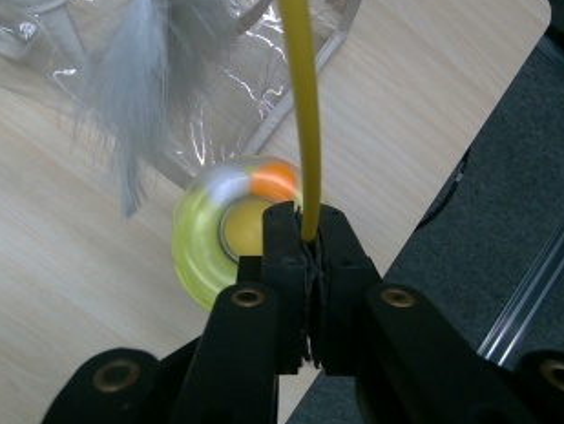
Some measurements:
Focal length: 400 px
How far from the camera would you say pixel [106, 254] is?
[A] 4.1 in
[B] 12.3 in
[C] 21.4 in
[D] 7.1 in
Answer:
B
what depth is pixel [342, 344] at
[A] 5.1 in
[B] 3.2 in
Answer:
B
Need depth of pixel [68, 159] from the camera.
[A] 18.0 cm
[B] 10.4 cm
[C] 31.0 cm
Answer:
C
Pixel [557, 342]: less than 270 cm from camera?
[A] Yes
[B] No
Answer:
A
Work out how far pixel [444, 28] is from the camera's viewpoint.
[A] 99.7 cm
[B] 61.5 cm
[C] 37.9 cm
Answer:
C
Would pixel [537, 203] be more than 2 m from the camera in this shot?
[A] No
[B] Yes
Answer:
A
